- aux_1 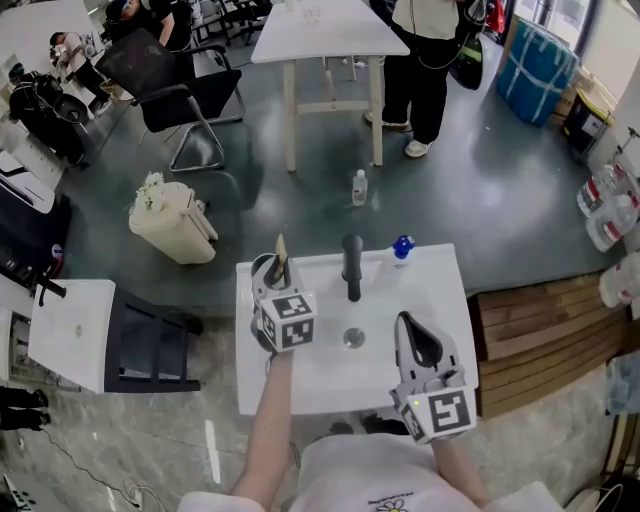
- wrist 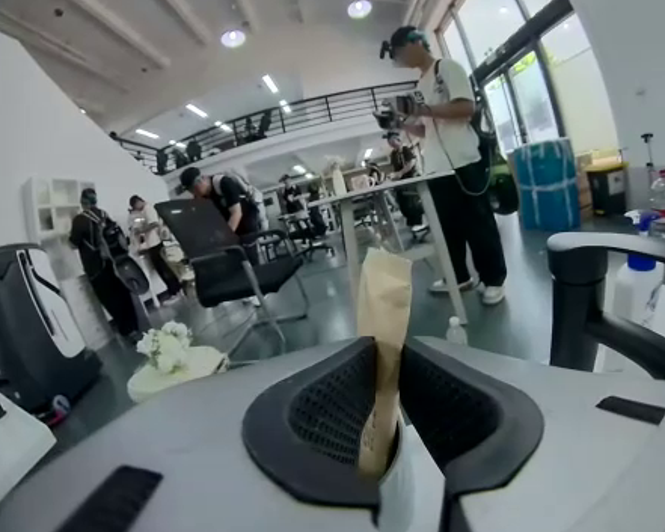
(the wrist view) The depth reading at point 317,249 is 3.7 m.
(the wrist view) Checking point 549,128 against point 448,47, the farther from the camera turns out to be point 448,47.
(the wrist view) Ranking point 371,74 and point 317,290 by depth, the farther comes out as point 371,74.
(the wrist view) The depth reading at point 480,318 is 1.1 m.
